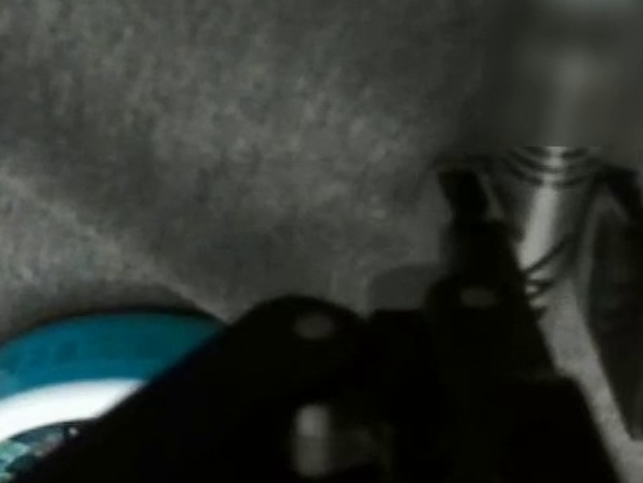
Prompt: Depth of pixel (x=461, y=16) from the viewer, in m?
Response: 0.15 m

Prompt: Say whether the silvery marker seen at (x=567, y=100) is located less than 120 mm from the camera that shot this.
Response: Nope

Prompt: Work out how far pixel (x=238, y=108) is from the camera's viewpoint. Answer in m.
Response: 0.16 m

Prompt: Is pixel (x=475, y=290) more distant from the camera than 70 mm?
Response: Yep

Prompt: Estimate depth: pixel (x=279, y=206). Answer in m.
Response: 0.18 m

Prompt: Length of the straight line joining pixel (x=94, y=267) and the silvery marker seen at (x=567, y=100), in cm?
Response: 9 cm

